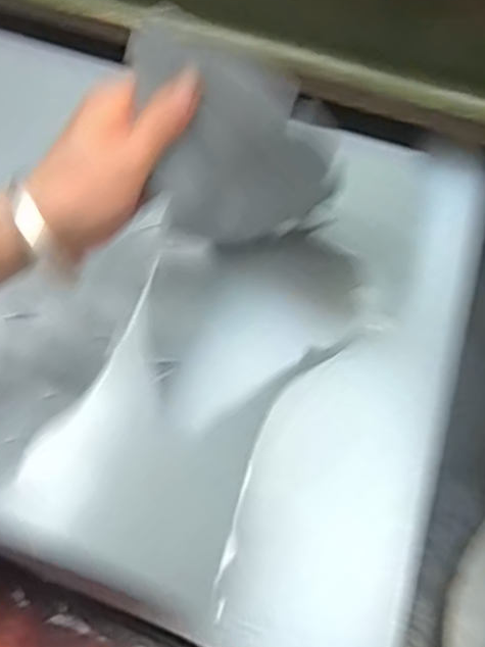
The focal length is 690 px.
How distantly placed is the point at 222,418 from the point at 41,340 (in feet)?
0.508

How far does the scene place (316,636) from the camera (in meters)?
0.433

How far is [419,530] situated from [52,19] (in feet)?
1.558

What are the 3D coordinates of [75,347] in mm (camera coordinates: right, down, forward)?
(-116, 16, 471)

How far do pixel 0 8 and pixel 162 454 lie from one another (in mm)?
417

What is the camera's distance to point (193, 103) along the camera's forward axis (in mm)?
335

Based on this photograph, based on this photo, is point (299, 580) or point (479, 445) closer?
point (299, 580)

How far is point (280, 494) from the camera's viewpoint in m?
0.447

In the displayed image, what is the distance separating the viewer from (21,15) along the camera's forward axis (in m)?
0.551

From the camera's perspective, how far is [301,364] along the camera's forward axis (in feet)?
1.319

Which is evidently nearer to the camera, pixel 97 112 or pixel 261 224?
pixel 97 112

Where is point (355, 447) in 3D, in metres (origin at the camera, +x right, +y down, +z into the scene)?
(0.068, 0.074, 0.457)

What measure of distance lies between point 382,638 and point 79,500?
19.7 cm

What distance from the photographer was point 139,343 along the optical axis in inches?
15.15

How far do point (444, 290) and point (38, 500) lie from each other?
30.0cm

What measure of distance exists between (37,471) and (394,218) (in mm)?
301

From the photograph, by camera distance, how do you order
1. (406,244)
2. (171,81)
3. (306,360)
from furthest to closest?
(406,244), (306,360), (171,81)

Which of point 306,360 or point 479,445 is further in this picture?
point 479,445

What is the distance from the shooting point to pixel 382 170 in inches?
21.21

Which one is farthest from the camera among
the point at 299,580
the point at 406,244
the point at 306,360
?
the point at 406,244

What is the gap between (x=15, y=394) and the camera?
0.461m

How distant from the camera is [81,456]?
0.360 meters

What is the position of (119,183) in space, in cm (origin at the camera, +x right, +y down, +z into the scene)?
(-6.3, -7.2, 34.1)
